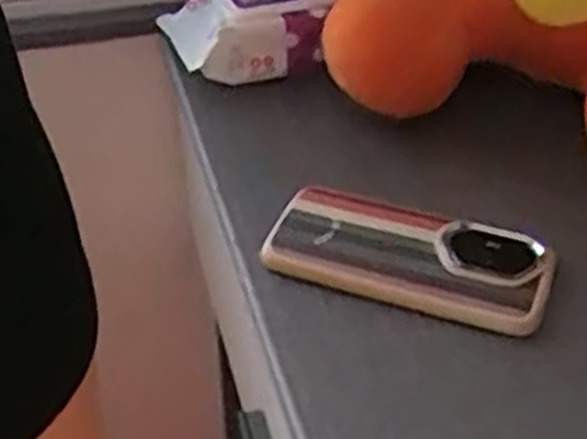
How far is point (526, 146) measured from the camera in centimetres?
61.0

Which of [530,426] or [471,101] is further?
[471,101]

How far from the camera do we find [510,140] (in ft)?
2.030

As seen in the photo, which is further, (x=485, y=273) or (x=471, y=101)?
(x=471, y=101)

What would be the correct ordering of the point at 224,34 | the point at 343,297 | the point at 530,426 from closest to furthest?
1. the point at 530,426
2. the point at 343,297
3. the point at 224,34

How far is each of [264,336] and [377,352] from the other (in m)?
0.063

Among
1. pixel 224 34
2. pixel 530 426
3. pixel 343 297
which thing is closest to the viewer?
pixel 530 426

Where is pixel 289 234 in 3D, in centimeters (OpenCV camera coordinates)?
(-0.2, 0.9, 52.6)

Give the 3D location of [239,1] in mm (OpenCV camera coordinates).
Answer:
(-36, -148, 624)

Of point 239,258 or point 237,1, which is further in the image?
point 237,1

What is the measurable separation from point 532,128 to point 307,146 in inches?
5.94

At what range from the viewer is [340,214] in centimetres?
53.5

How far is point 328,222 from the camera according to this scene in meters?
0.534

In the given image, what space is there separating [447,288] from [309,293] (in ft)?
0.254

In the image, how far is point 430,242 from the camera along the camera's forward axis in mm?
521

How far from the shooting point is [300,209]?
539mm

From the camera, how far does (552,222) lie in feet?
2.012

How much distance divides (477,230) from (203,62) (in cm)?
22.1

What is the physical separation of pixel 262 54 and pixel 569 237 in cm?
24.0

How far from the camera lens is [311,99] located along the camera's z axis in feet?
2.063

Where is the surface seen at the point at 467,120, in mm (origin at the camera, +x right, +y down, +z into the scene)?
(123, -70, 644)

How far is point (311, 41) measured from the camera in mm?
617
